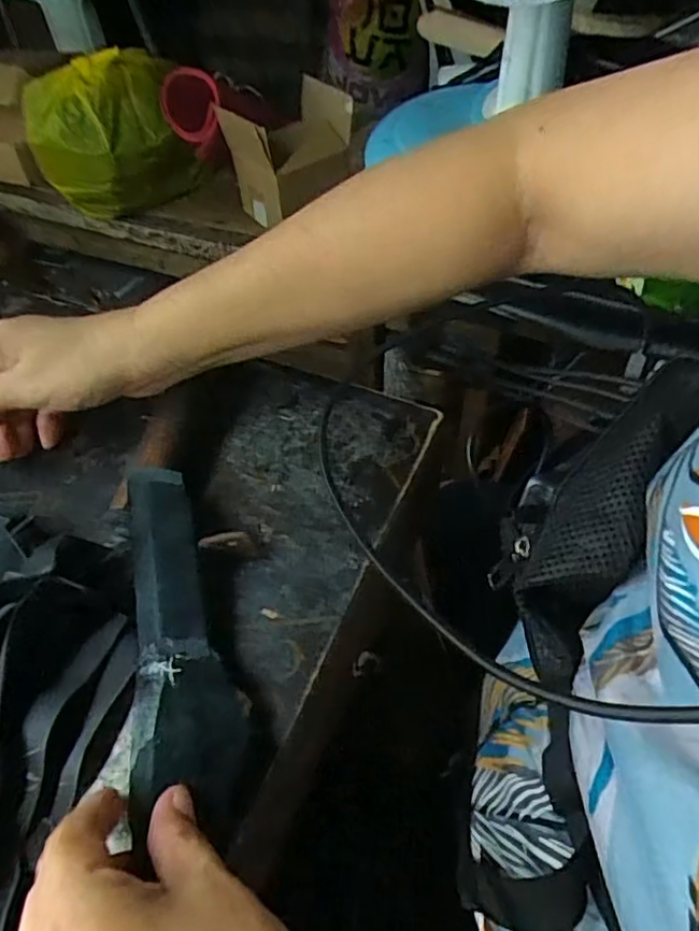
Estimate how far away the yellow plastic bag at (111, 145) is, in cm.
102.0
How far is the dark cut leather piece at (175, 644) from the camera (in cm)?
29.5
